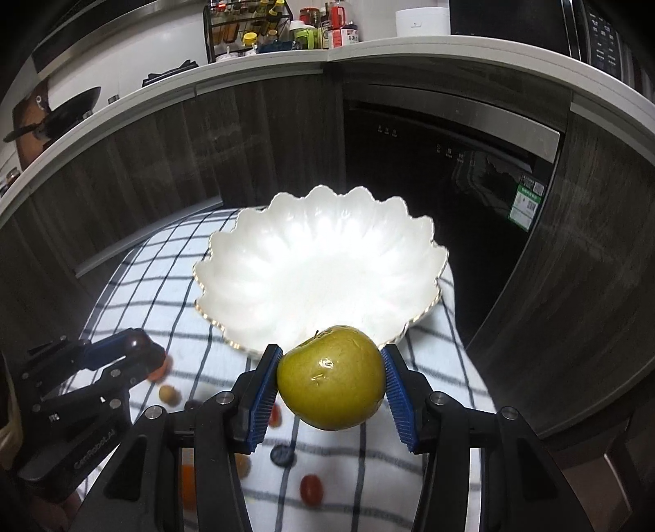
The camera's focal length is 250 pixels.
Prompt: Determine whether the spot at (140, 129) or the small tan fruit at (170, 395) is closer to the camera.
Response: the small tan fruit at (170, 395)

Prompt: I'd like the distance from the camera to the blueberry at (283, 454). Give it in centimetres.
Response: roughly 17.2 centimetres

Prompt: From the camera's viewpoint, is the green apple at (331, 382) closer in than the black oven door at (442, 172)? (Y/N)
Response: Y

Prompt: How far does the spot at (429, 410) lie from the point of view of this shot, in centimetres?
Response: roughly 6.7 centimetres

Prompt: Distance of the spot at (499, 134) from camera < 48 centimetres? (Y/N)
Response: Y

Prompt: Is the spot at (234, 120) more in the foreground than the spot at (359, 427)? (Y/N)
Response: N

